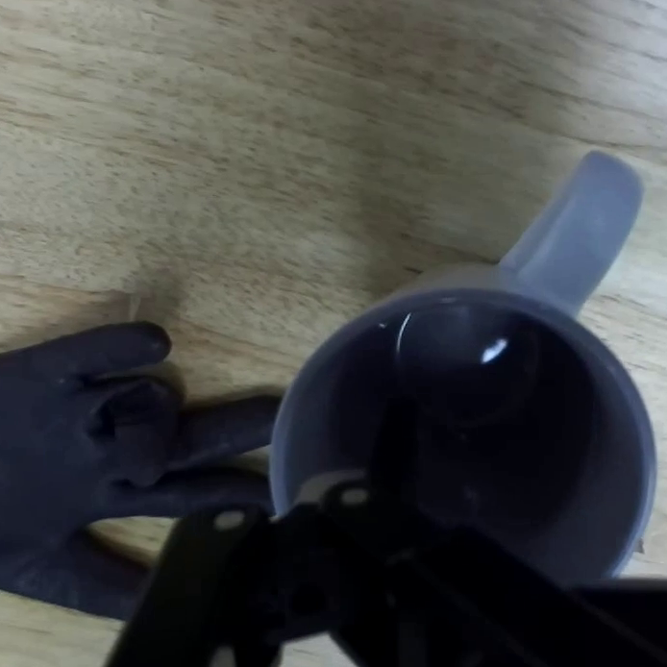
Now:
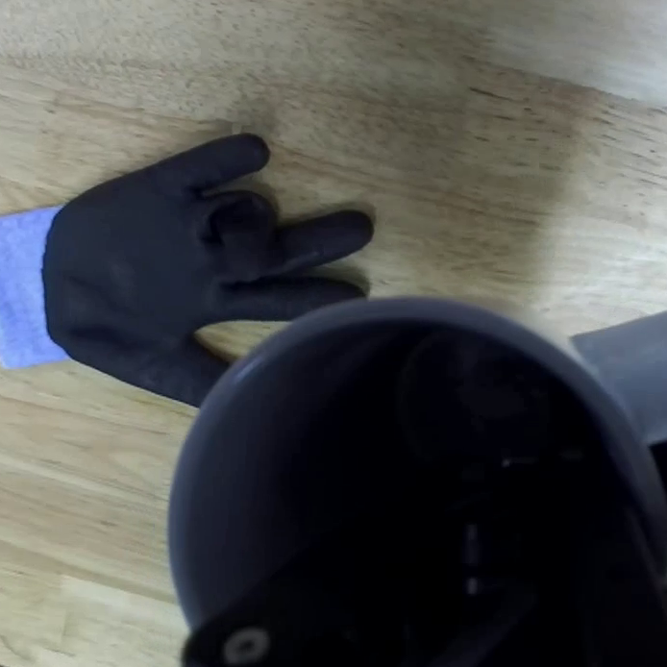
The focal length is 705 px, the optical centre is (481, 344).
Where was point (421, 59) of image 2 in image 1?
[350, 234]
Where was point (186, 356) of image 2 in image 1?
[72, 553]
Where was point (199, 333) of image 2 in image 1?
[89, 525]
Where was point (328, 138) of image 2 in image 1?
[242, 315]
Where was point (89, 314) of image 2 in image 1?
out of view
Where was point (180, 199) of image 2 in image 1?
[63, 388]
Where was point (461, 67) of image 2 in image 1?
[395, 245]
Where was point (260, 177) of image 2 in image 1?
[163, 354]
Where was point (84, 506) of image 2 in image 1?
out of view
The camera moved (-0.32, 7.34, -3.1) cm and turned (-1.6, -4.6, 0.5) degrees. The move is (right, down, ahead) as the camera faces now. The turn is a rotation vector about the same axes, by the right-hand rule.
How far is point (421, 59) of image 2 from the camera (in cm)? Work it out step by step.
Match in image 1: (350, 234)
Lens distortion: small
Corrected for the turn = (350, 234) rotated by (1.6, 4.6, -0.5) degrees = (406, 216)
Disparity in y = 216 - 59 = 157 px
Pixels from centre = 216 - 344 = -128 px
Depth = (focal length * move down - pixels from centre * move ahead) / disparity = (705 * 7.34 - (-128) * (-3.1)) / 157 = (5174.7 - 396.8) / 157 = 4777.9 / 157 = 30.4 cm
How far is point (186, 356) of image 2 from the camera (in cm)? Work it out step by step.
Match in image 1: (72, 553)
Lens distortion: small
Corrected for the turn = (72, 553) rotated by (1.6, 4.6, -0.5) degrees = (149, 527)
Disparity in y = 527 - 356 = 171 px
Pixels from centre = 527 - 344 = 183 px
Depth = (focal length * move down - pixels from centre * move ahead) / disparity = (705 * 7.34 - 183 * (-3.1)) / 171 = (5174.7 - (-567.3)) / 171 = 5742 / 171 = 33.6 cm
